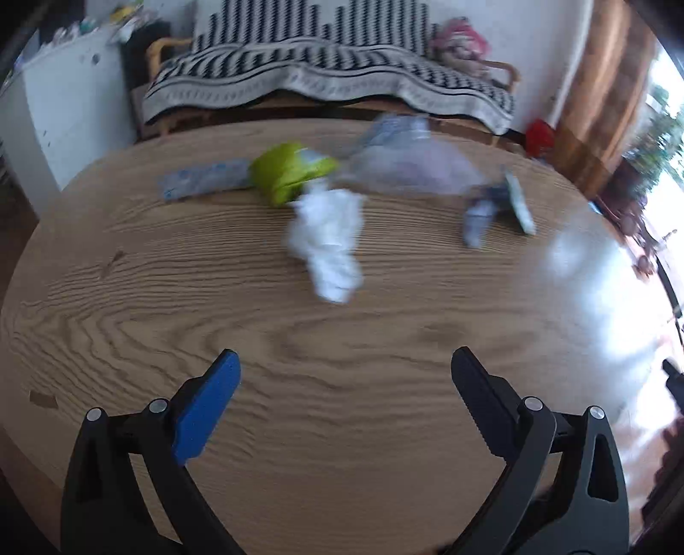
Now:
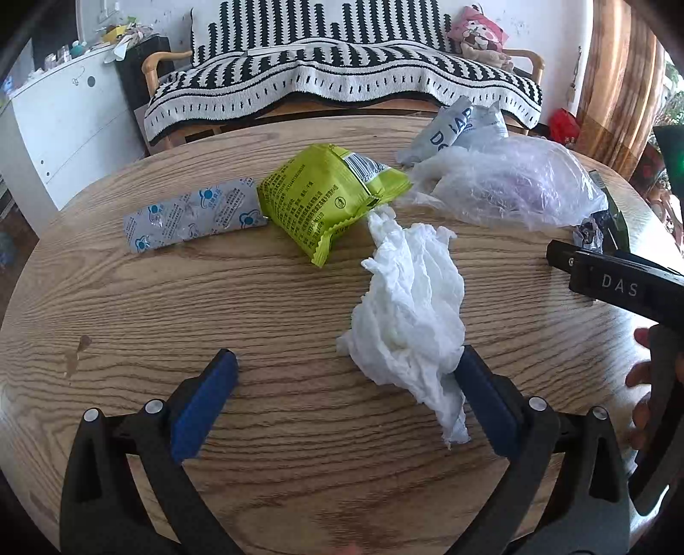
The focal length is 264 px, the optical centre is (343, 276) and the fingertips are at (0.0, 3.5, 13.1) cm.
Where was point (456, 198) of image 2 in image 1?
[370, 177]
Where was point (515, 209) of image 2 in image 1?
[410, 184]
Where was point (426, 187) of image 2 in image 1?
[351, 169]
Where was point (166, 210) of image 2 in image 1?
[189, 174]
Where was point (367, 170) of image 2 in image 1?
[310, 158]
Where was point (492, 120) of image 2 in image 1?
[410, 127]
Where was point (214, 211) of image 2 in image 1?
[222, 177]
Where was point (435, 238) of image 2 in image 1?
[348, 197]
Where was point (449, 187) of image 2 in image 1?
[365, 170]
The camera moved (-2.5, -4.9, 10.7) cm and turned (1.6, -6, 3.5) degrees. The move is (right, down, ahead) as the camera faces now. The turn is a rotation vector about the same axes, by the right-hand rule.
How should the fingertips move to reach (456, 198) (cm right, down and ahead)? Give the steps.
In image 1: (370, 177)
Lens distortion: too large to triangulate
Estimated depth ≈ 15.7 cm
Right of the camera ≈ 7.5 cm
Down from the camera ≈ -5.1 cm
Offset = (right, down, depth) − fingertips = (7.5, -5.1, 15.7) − (0.0, 3.5, 13.1) = (7.5, -8.6, 2.6) cm
Between the fingers? no
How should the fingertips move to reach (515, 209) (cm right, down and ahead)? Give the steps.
In image 1: (410, 184)
Lens distortion: too large to triangulate
Estimated depth ≈ 14.8 cm
Right of the camera ≈ 11.8 cm
Down from the camera ≈ -4.6 cm
Offset = (right, down, depth) − fingertips = (11.8, -4.6, 14.8) − (0.0, 3.5, 13.1) = (11.8, -8.1, 1.7) cm
Between the fingers? no
